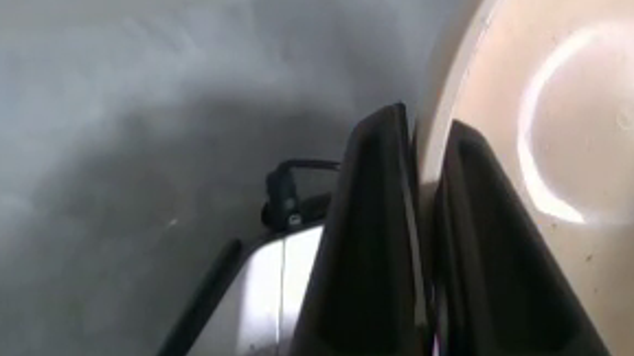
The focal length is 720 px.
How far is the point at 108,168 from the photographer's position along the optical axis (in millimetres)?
725

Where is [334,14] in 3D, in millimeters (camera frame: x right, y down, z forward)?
(20, -184, 803)

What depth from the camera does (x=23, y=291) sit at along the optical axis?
0.703 meters

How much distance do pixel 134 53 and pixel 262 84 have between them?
5.28 inches

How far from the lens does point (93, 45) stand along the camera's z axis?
2.362 feet

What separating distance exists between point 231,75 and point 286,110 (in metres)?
0.070

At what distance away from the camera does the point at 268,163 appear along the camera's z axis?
2.560 ft

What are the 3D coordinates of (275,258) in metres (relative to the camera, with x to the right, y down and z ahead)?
(-0.032, 0.061, 0.552)

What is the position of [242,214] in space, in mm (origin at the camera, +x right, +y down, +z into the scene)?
(-80, 38, 773)

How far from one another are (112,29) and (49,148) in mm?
133

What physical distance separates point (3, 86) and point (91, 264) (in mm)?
189

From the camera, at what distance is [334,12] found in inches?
31.63

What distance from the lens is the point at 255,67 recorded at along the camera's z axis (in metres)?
0.774

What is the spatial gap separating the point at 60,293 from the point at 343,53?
38.8 centimetres

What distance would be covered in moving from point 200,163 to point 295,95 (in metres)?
0.127

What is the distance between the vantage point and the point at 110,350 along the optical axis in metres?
0.734

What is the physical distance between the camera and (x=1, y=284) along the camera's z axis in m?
0.696

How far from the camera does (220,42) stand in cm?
76.1
